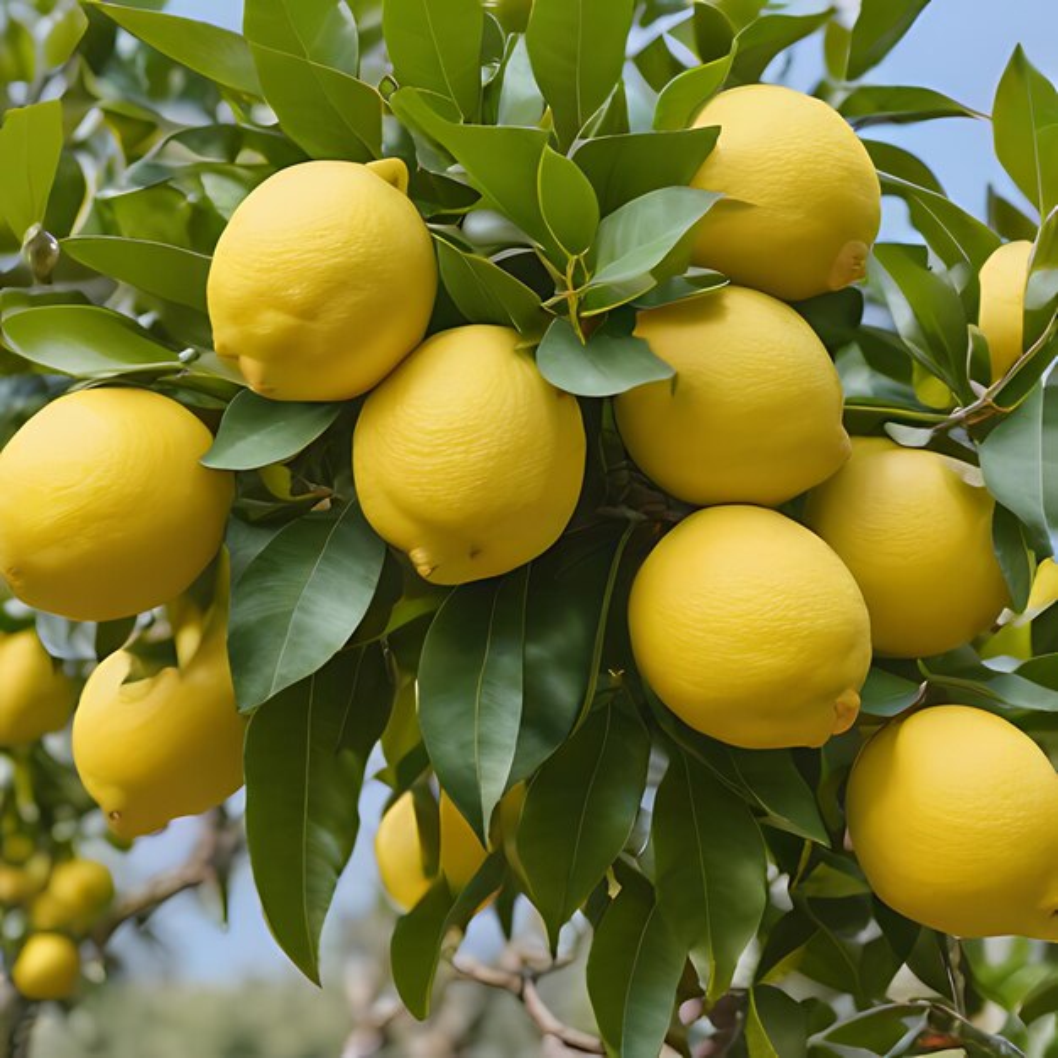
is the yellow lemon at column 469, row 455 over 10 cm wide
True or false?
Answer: False
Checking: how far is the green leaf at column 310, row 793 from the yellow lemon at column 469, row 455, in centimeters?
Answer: 14.0 cm
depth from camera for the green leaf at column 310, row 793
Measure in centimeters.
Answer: 64.5 cm
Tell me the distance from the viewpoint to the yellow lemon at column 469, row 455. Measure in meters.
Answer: 0.572 m
